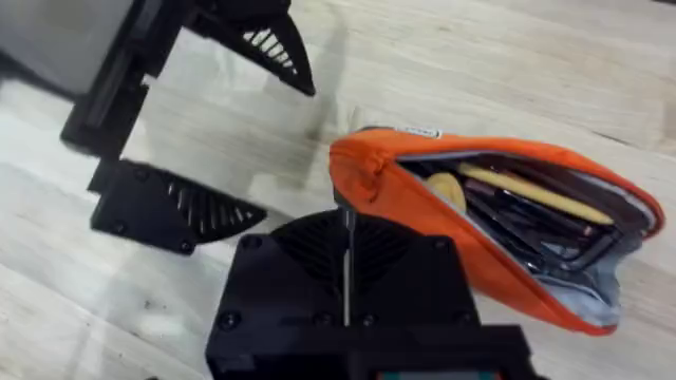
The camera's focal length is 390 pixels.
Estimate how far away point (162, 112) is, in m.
0.40
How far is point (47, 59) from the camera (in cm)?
16.0
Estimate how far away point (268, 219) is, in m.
0.36
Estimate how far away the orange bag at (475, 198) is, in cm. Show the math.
Actual span ≈ 21.4 cm
Edge pixels: (344, 138), (615, 263)
Span in pixels = √((615 − 344)² + (263 − 138)²) = 298 px
Depth = focal length × actual span ÷ span in pixels = 390 × 21.4 ÷ 298 = 28.0 cm
